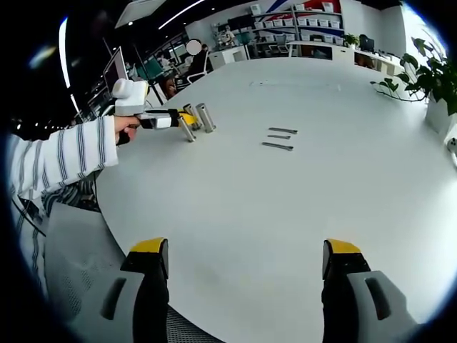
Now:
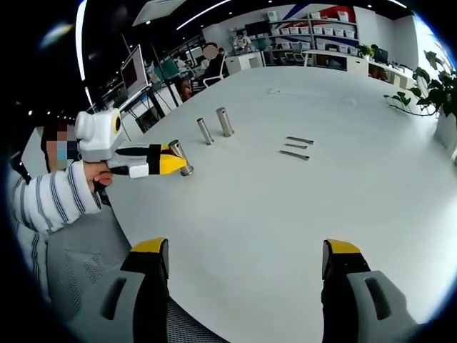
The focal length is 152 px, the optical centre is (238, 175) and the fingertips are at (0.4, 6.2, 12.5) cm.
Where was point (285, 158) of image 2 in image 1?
[268, 150]
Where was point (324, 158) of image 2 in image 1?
[309, 147]
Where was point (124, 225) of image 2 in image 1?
[114, 231]
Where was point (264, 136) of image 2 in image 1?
[246, 128]
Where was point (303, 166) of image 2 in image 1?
[287, 157]
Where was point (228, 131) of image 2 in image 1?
[210, 127]
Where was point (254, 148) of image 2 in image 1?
[236, 141]
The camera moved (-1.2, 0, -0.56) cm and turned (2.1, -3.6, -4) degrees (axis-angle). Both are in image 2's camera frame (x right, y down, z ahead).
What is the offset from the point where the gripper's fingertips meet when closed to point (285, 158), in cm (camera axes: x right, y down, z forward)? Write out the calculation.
Match in image 1: (268, 150)
Lens distortion: small
With the camera's turn undone = (268, 150) rotated by (-2.1, 3.6, 4) degrees = (279, 158)
Parallax in x = 279 - 285 = -6 px, too small to triangulate
Estimated depth ≈ 24.1 cm
Right of the camera ≈ 7.7 cm
Down from the camera ≈ -2.7 cm
Offset = (right, down, depth) - fingertips = (7.7, -2.7, 24.1) - (0.4, 6.2, 12.5) = (7.3, -8.9, 11.6) cm
If I closed now, would that point be between the fingertips? no
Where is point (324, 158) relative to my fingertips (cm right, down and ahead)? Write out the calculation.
Match in image 1: (309, 147)
Lens distortion: too large to triangulate
Estimated depth ≈ 22.0 cm
Right of the camera ≈ 14.2 cm
Down from the camera ≈ -2.8 cm
Offset = (right, down, depth) - fingertips = (14.2, -2.8, 22.0) - (0.4, 6.2, 12.5) = (13.8, -9.0, 9.5) cm
If I closed now, would that point be between the fingertips? no
